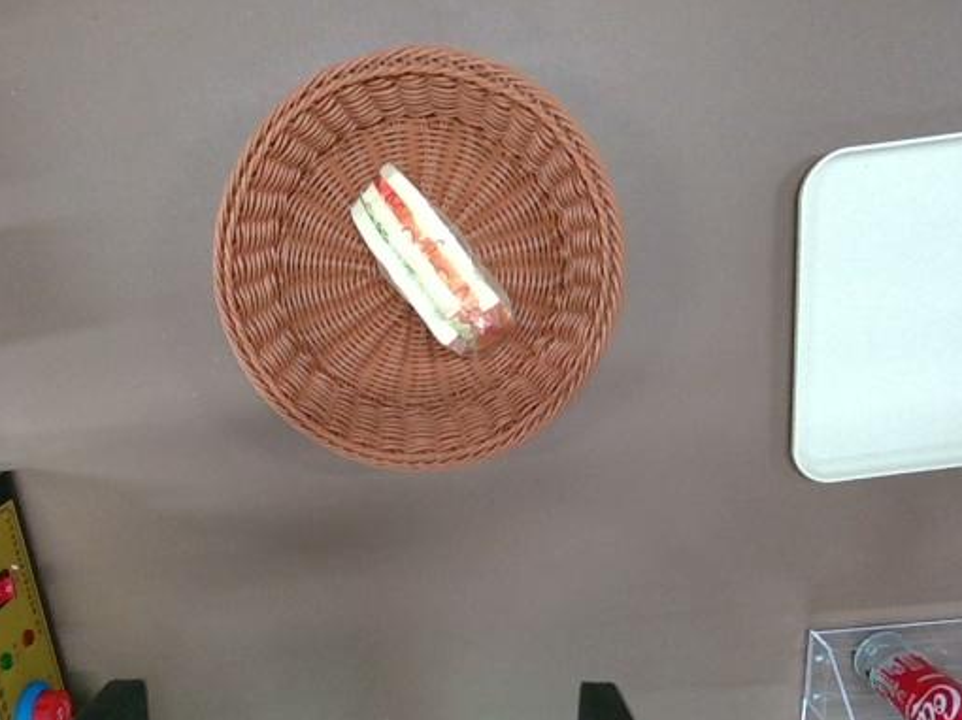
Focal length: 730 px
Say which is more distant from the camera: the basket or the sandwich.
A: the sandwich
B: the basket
B: the basket

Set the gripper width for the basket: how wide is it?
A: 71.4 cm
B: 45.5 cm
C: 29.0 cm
C: 29.0 cm

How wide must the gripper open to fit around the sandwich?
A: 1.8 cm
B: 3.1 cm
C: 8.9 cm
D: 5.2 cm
D: 5.2 cm

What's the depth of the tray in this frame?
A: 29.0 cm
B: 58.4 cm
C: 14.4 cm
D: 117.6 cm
B: 58.4 cm

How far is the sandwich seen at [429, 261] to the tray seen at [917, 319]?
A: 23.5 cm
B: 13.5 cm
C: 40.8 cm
C: 40.8 cm

